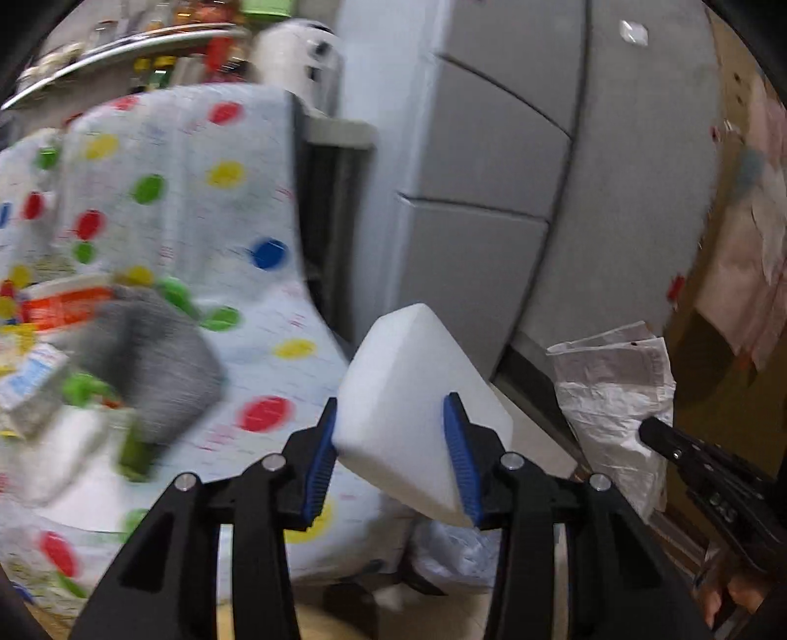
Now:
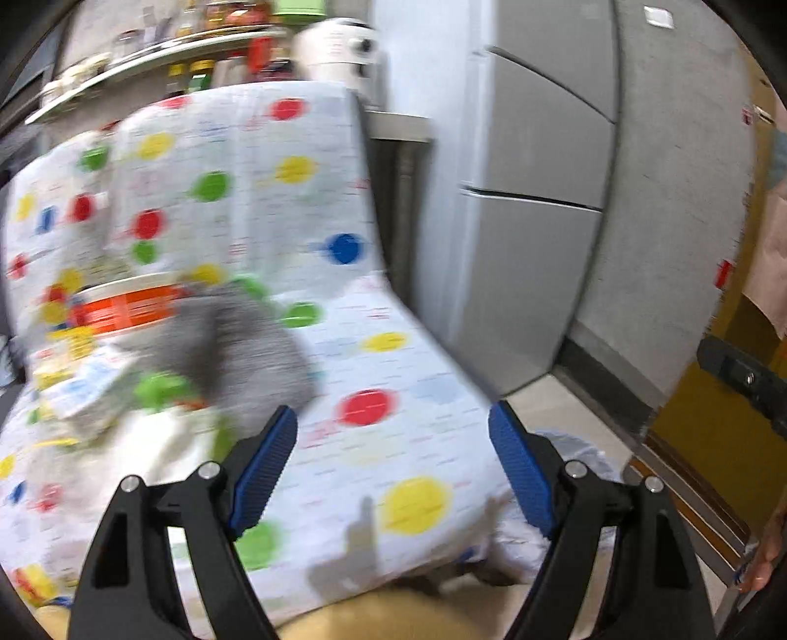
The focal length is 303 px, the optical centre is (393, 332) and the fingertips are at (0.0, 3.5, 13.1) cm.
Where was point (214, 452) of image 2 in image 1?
[123, 450]
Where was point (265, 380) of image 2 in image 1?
[174, 383]
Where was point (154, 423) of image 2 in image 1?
[78, 420]
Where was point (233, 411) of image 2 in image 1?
[144, 412]
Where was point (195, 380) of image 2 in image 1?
[108, 381]
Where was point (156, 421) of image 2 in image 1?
[80, 417]
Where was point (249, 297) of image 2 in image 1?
[167, 301]
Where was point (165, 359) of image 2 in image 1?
[84, 359]
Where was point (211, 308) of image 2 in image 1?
[128, 312]
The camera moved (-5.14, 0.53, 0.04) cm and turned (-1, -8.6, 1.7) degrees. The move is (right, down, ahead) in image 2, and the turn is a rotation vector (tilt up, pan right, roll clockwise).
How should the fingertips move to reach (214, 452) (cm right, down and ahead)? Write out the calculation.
Match in image 1: (123, 450)
Lens distortion: too large to triangulate
Estimated depth ≈ 19.9 cm
Right of the camera ≈ -14.4 cm
Down from the camera ≈ 9.6 cm
Offset = (right, down, depth) - fingertips = (-14.4, 9.6, 19.9) - (0.0, 3.5, 13.1) = (-14.4, 6.1, 6.8) cm
Between the fingers? no
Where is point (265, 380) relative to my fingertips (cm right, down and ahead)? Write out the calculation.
Match in image 1: (174, 383)
Lens distortion: too large to triangulate
Estimated depth ≈ 23.8 cm
Right of the camera ≈ -10.8 cm
Down from the camera ≈ 4.0 cm
Offset = (right, down, depth) - fingertips = (-10.8, 4.0, 23.8) - (0.0, 3.5, 13.1) = (-10.8, 0.5, 10.7) cm
Between the fingers? no
